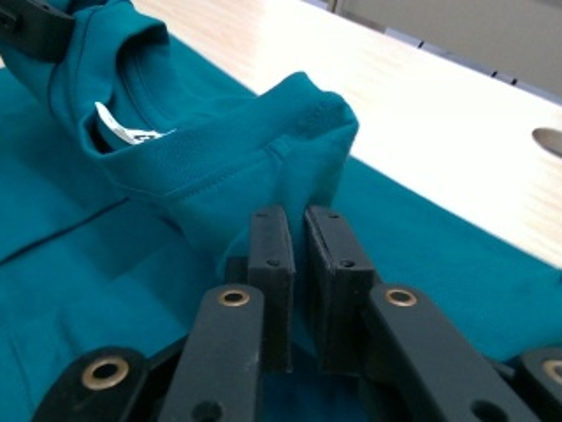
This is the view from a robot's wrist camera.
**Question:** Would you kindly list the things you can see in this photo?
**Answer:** A teal shirt, a light wooden tabletop and black gripper jaws are in view.

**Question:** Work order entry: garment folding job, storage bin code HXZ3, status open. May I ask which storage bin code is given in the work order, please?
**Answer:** HXZ3

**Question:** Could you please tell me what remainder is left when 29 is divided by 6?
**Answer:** Dividing 29 by 6 leaves a remainder of 5.

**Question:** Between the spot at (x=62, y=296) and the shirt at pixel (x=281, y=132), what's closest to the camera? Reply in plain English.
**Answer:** Going with the shirt at pixel (x=281, y=132).

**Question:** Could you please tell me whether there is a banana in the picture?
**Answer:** No, there isn't.

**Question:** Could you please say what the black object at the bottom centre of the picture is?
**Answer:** A robotic gripper

